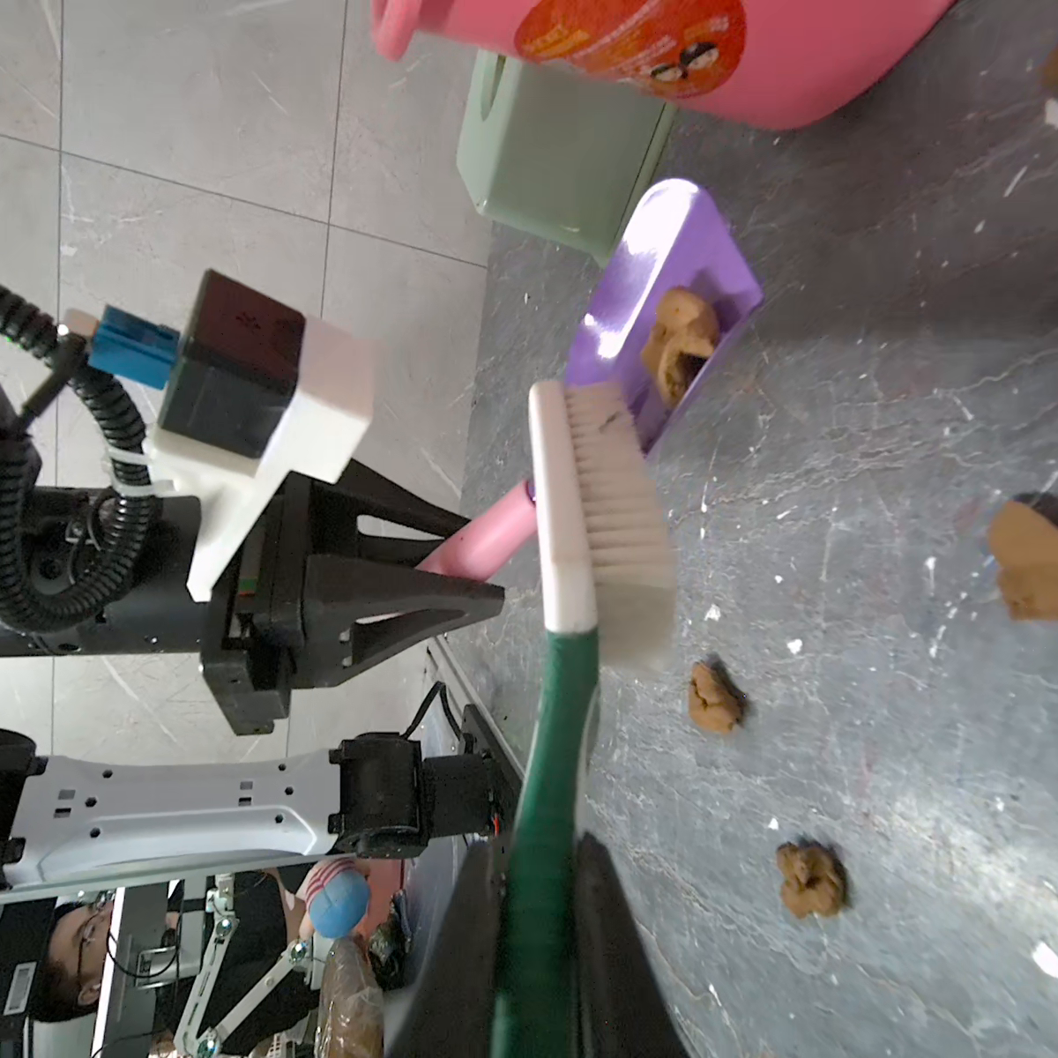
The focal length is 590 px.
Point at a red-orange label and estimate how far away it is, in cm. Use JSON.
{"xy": [663, 46], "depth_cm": 20.3}
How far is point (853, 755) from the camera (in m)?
0.22
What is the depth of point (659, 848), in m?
0.32
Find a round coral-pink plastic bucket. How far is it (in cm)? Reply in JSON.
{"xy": [763, 63], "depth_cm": 21.2}
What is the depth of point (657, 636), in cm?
12.1
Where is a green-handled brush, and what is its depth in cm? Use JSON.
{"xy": [605, 548], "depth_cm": 12.2}
